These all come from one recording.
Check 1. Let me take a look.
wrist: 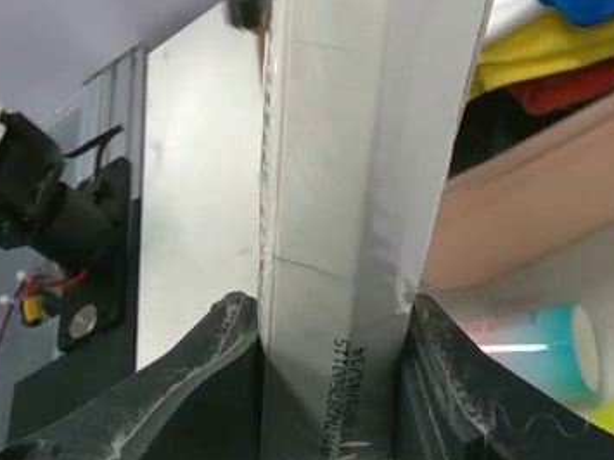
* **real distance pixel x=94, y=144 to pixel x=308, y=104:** 731 mm
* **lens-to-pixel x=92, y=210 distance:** 657 mm
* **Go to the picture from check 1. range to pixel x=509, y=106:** 422 mm
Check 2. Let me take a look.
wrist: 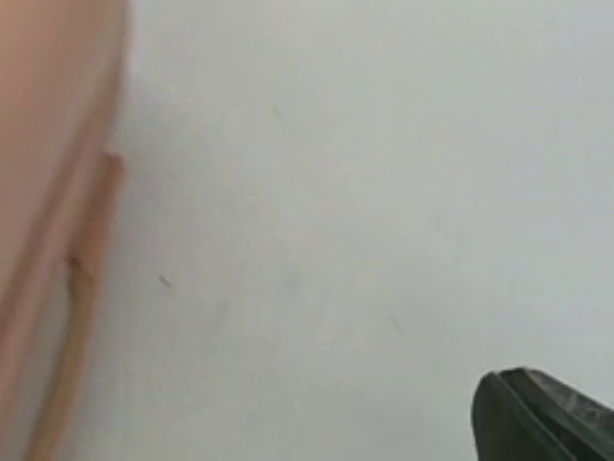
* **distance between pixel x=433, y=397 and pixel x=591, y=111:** 191 mm
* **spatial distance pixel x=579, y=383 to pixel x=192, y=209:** 210 mm
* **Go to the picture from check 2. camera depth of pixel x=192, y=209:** 500 mm
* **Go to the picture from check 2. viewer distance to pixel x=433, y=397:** 501 mm
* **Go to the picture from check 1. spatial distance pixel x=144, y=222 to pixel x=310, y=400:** 576 mm
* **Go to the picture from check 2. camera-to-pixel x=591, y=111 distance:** 583 mm
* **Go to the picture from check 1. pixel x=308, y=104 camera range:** 97 mm
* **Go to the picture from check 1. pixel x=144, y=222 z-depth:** 675 mm
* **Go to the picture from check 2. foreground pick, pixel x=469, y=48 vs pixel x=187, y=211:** pixel x=187, y=211
